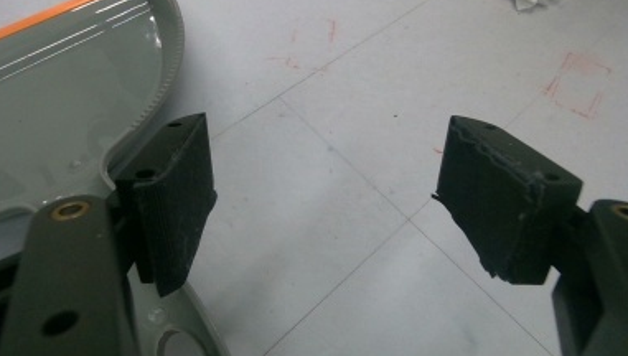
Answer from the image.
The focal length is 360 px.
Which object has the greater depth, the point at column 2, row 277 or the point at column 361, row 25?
the point at column 361, row 25

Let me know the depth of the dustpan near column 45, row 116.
0.181 m

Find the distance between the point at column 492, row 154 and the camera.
0.086 m

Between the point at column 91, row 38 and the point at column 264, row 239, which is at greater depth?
the point at column 91, row 38

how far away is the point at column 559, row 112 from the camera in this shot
0.193 m

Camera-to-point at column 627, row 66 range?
0.210 m

